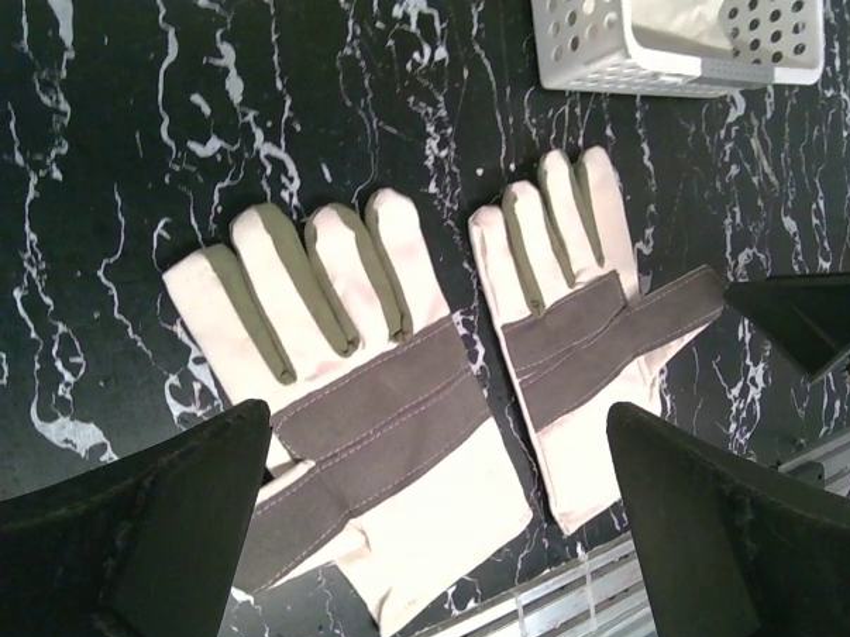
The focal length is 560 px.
Prompt: On screen, must the white perforated plastic basket at <594, 48> move down or up to reach the glove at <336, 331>?
a: up
b: down
Response: b: down

Prompt: With the cream fabric at <425, 536> as the goal, is the required motion of the white perforated plastic basket at <594, 48> to the left or to the right in the image?
a: right
b: left
Response: b: left

Prompt: To put the white perforated plastic basket at <594, 48> where the glove is, should it go right or left in the photo?
a: right
b: left
Response: b: left

Prompt: Up or down: where is the cream fabric at <425, 536> in the image relative to the white perforated plastic basket at <594, 48>?
a: up
b: down
Response: b: down

